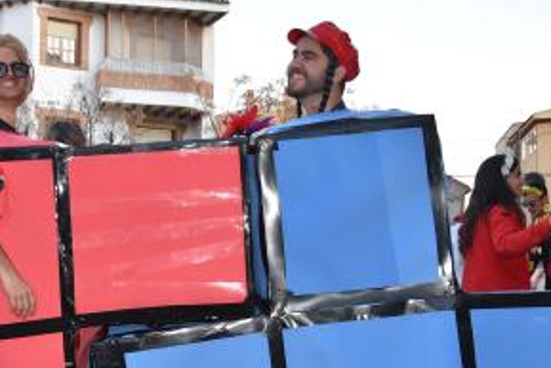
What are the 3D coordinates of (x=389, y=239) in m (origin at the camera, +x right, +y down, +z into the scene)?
(0.37, 0.18, 3.16)

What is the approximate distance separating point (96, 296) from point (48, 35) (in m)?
28.2

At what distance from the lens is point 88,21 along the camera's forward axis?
1205 inches

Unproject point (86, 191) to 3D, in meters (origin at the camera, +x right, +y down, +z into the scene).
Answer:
(-0.62, 0.02, 3.12)

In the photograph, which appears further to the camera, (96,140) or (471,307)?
(96,140)

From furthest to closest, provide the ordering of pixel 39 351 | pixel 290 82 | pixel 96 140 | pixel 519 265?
pixel 96 140, pixel 519 265, pixel 290 82, pixel 39 351

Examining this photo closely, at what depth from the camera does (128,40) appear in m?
31.0

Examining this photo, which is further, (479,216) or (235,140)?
(479,216)

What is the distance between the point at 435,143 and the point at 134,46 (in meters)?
28.7

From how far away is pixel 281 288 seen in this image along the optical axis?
10.3ft

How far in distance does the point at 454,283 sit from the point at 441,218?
22 centimetres

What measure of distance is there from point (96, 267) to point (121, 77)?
27.6 m

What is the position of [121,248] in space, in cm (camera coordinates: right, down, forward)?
(-51, 21, 312)

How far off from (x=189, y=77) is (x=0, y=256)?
93.0 ft

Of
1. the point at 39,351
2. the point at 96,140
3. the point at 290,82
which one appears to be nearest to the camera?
the point at 39,351

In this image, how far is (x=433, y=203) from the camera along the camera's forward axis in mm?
3168

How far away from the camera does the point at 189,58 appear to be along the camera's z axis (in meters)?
31.7

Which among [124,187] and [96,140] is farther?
[96,140]

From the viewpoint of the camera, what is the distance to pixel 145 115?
31.1m

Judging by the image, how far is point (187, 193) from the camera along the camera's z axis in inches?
123

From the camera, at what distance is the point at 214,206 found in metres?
3.14

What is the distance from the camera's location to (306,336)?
309 centimetres

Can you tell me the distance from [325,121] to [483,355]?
0.92 m
